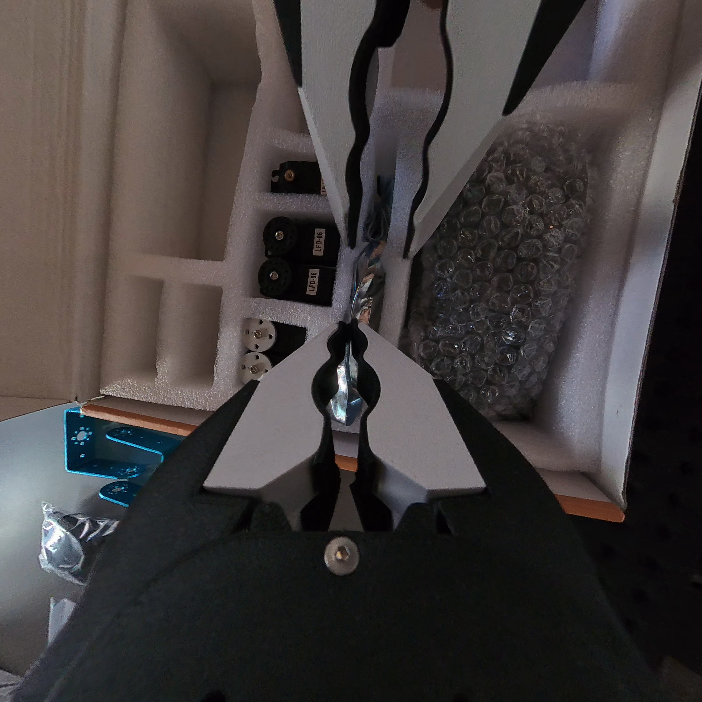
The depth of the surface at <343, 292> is 159 millimetres.
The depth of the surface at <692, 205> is 169 millimetres.
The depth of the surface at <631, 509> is 184 millimetres.
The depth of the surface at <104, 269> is 181 millimetres.
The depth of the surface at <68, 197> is 169 millimetres.
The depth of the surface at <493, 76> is 90 millimetres.
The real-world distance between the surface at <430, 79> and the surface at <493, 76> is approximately 151 millimetres.
